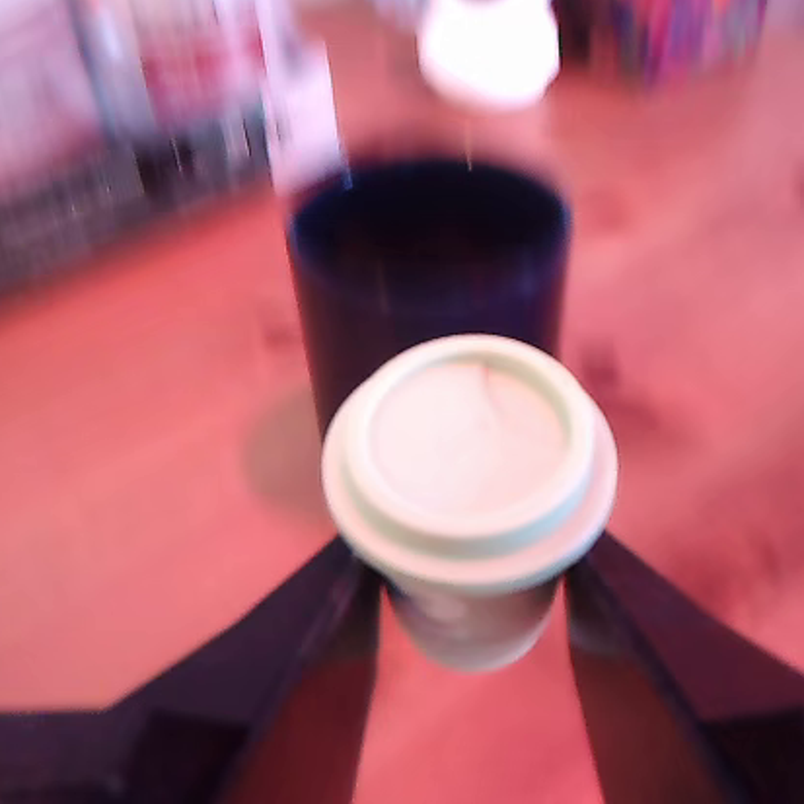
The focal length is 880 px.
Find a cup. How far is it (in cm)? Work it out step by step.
Pixel: (472, 454)
Opposite edges: (373, 564), (599, 411)
Size in the image = sqrt((599 - 373)**2 + (564 - 411)**2) = 273 px
Actual size ~ 3.2 cm
Distance from the camera = focal length * actual size / size in the image = 880 * 3.2 / 273 = 10.3 cm
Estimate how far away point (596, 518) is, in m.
0.101
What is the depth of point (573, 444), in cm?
10.2
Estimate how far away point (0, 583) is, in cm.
27.4
